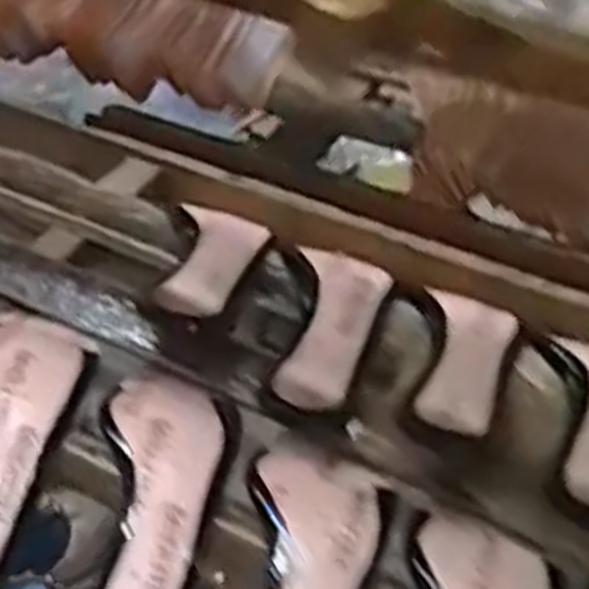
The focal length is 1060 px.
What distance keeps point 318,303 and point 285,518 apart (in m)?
0.153

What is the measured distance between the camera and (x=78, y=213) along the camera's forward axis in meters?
0.701

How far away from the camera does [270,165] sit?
786mm

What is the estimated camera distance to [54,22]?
812 mm

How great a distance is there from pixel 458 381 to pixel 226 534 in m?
0.149

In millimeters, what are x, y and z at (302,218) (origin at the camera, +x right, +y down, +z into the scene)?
(4, -51, 725)

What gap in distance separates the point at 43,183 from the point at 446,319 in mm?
282

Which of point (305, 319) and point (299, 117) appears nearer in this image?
point (305, 319)

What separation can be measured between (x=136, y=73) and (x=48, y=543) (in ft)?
1.220

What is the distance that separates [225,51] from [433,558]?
0.438m

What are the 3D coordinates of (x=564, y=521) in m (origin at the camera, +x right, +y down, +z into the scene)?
(0.133, 0.114, 0.539)

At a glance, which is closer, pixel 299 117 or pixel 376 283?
pixel 376 283

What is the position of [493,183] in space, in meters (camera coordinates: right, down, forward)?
(0.124, -0.069, 0.696)

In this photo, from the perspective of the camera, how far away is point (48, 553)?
31.97 inches

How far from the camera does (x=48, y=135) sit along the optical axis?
0.779m

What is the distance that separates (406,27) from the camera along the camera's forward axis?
32.5 cm

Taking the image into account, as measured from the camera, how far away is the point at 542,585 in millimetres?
508

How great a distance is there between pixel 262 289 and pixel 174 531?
18.5 cm

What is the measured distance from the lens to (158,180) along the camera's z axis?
0.740 m

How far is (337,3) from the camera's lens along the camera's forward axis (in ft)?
1.092
